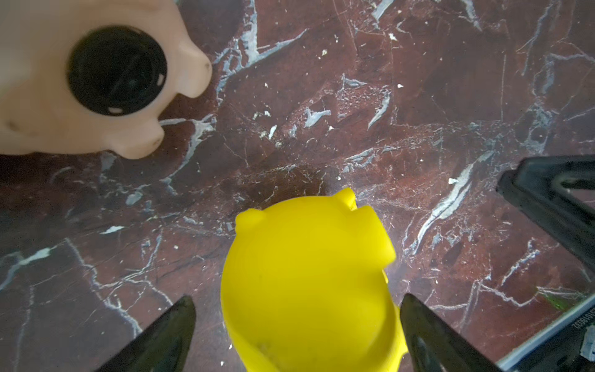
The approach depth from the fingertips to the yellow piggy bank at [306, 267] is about 0.8 cm.
